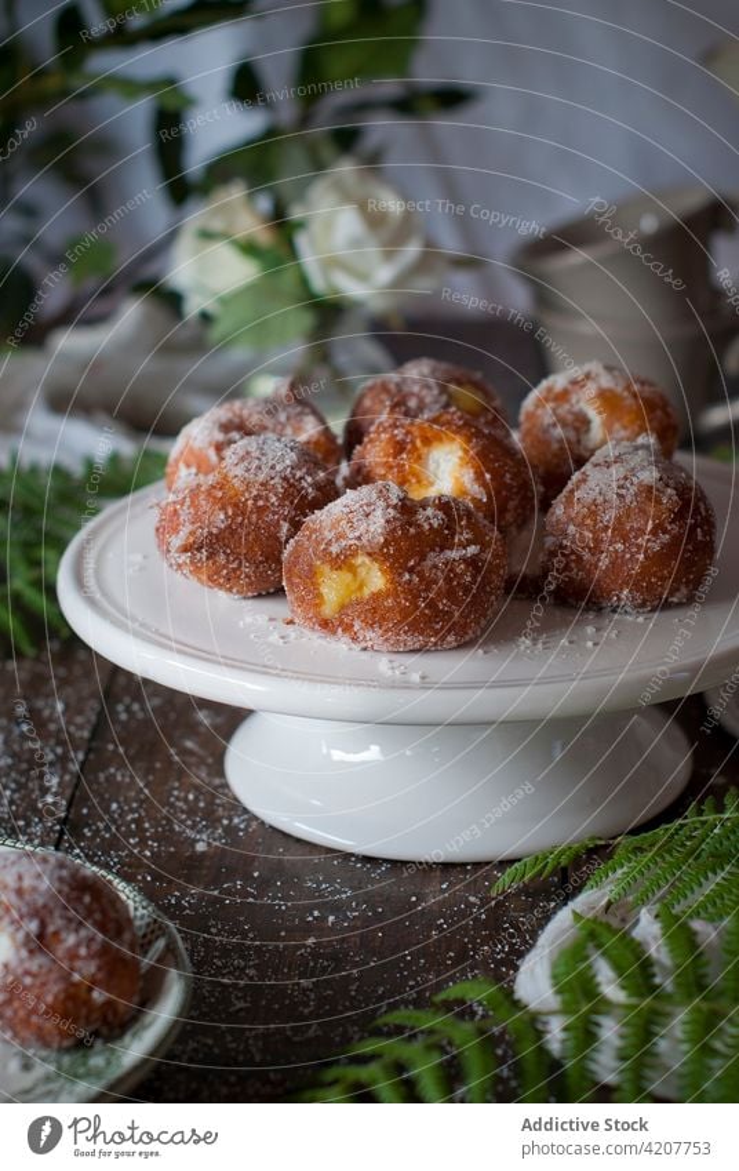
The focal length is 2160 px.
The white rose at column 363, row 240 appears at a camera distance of 104.5 centimetres.
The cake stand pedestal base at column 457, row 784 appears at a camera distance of 69.8 centimetres.
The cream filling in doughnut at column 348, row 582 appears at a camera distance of 65.3 centimetres.
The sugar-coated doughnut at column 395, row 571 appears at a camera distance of 65.1 centimetres.
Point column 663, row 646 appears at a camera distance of 65.2 centimetres.
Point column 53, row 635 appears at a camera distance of 87.8 centimetres.
